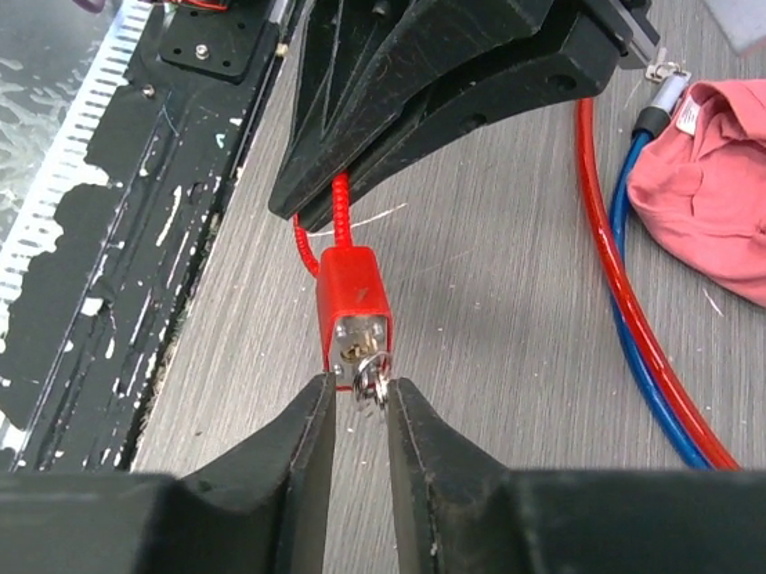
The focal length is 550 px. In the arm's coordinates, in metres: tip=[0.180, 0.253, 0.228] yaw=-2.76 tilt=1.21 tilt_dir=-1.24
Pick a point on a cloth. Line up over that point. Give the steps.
Cloth: at (725, 186)
Going straight down, the gripper lands at: (360, 387)
Offset right in the picture ~ 0.317 m
Offset up in the picture ~ 0.213 m
Picture right, in the arm's axes = (cos(yaw), sin(yaw)) = (cos(-2.76), sin(-2.76)) = (-0.928, -0.372)
Picture up, in the arm's axes = (-sin(yaw), cos(yaw)) = (0.372, -0.928)
Move = offset right * picture right + offset up * picture up = 0.317 * (-0.928, -0.372) + 0.213 * (0.372, -0.928) = (-0.215, -0.316) m
Target = tip + move = (0.180, 0.253) + (-0.215, -0.316) = (-0.035, -0.063) m
Length of the move = sqrt((-0.215)**2 + (-0.316)**2) = 0.382 m
Lined up before moving (within 0.02 m)? 0.382 >= 0.02, so no
